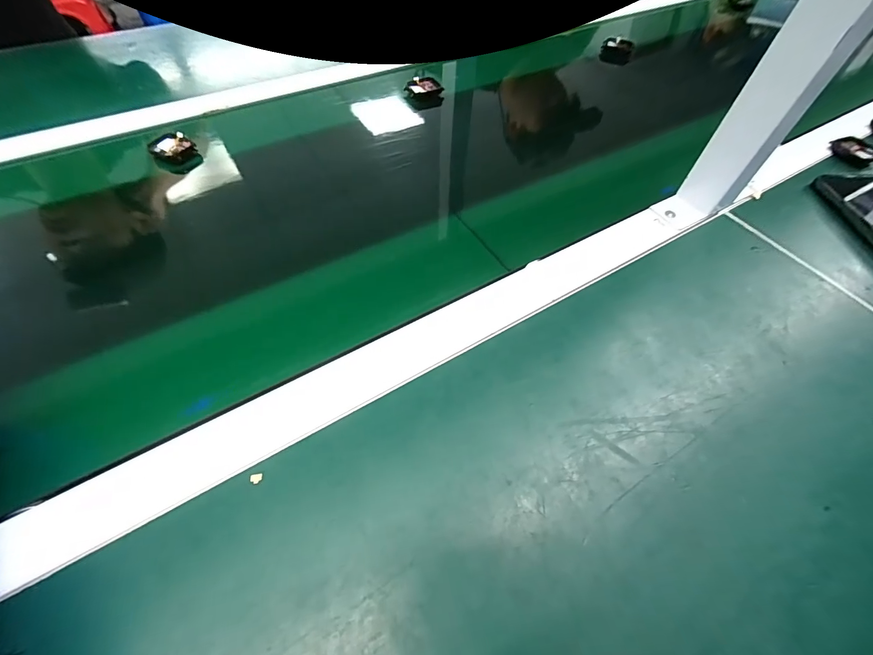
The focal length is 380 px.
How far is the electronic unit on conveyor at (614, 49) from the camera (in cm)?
63.0
